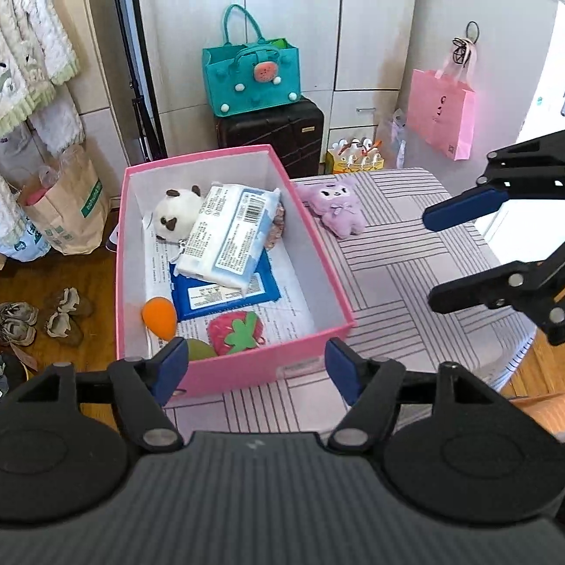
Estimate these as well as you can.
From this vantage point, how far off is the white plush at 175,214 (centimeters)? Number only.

41.0

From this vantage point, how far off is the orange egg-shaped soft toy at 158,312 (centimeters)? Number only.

35.4

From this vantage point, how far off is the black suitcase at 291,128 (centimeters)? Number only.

98.1

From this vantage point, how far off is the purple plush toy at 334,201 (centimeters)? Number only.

46.4

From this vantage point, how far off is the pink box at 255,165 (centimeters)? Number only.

44.5

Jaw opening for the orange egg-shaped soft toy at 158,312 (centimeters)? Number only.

4.7

